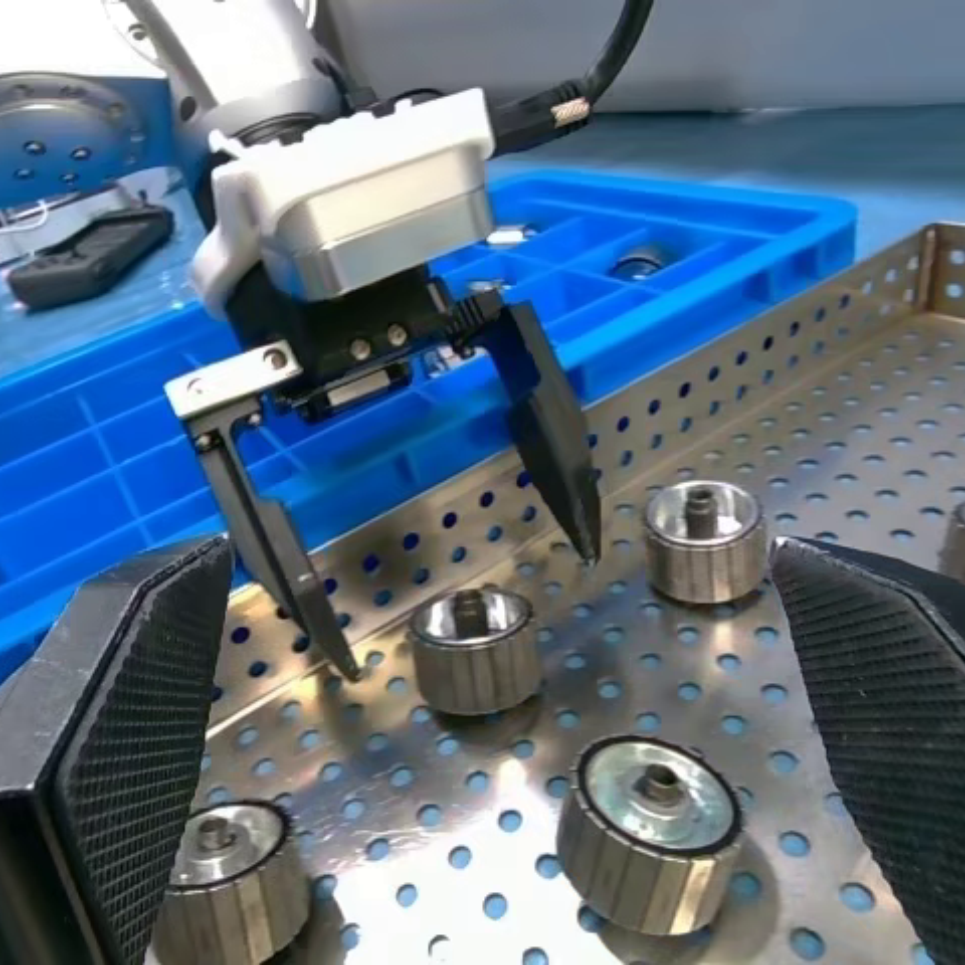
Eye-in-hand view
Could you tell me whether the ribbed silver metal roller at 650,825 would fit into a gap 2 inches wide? Yes.
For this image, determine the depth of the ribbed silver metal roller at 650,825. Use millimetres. 148 millimetres.
